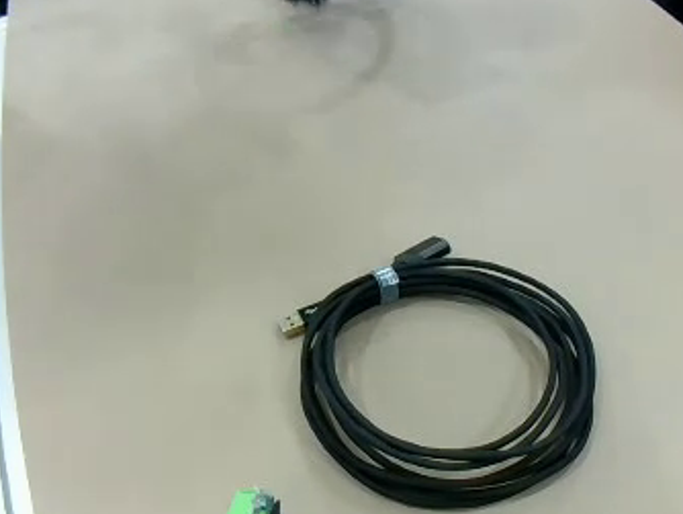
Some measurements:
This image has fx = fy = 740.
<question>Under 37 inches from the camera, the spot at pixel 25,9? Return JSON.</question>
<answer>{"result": true}</answer>
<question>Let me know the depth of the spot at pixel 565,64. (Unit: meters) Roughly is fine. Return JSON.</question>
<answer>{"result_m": 0.57}</answer>
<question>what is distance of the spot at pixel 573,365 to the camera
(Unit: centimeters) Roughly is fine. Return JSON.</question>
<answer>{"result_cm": 37}</answer>
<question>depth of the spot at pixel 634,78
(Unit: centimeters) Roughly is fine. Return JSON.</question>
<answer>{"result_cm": 56}</answer>
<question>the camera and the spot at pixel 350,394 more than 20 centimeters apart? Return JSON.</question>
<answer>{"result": true}</answer>
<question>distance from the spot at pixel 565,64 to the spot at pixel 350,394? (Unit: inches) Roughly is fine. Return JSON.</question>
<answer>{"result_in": 14}</answer>
